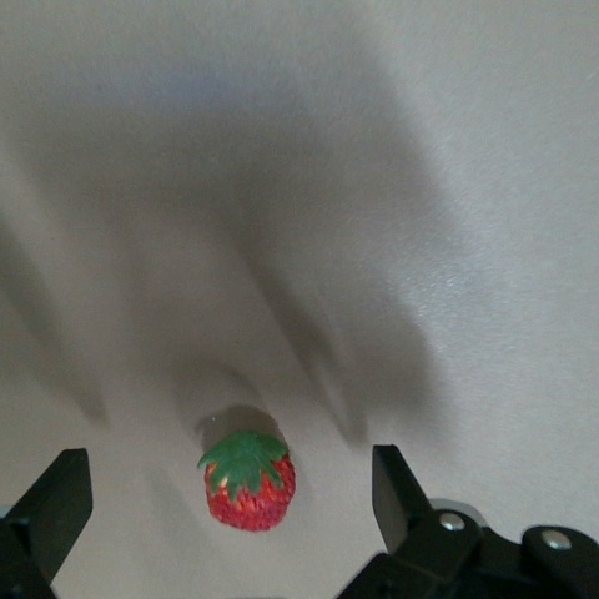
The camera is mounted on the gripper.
Estimate the distance between the fingertips and the strawberry.
[A] 21 mm
[B] 32 mm

[A] 21 mm

